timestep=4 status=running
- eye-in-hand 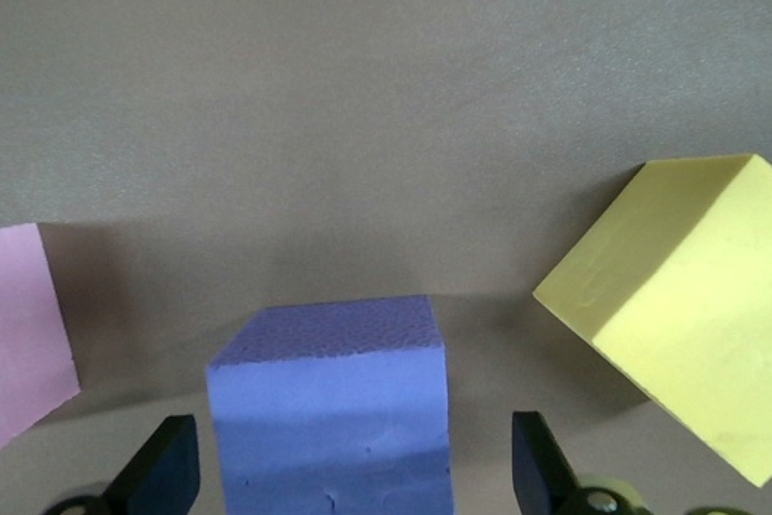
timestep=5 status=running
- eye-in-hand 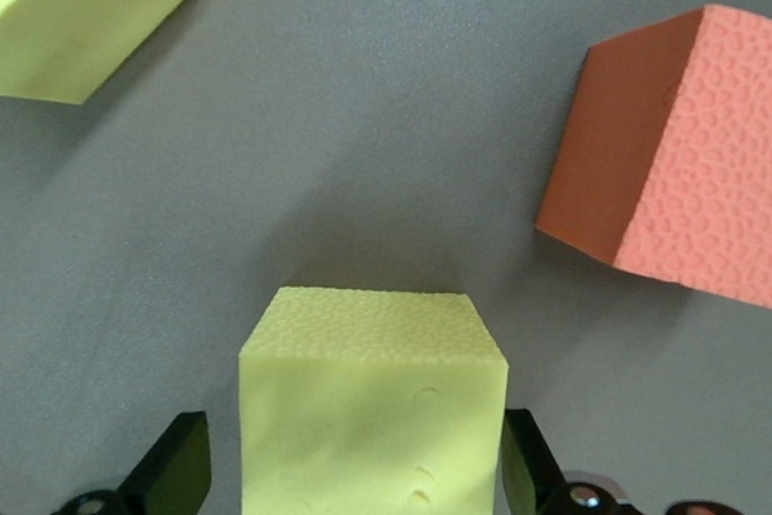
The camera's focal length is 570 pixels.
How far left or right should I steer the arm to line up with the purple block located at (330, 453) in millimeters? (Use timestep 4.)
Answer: 4 millimeters left
